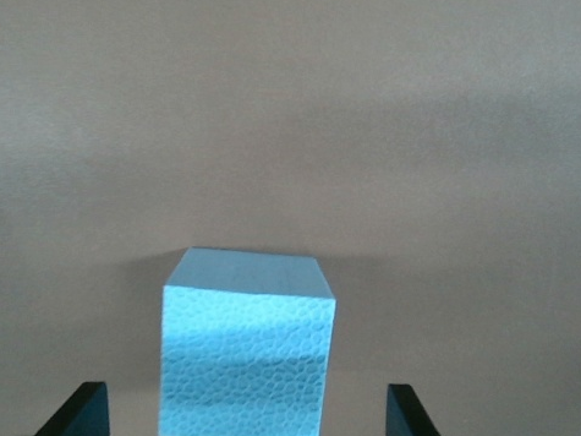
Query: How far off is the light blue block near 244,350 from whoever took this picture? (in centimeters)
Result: Measured from the camera, the light blue block near 244,350 is 16.4 cm away.
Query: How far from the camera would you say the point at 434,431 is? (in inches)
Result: The distance from the camera to the point at 434,431 is 4.7 in.
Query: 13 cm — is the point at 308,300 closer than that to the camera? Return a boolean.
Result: false
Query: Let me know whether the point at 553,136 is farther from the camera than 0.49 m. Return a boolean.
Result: false
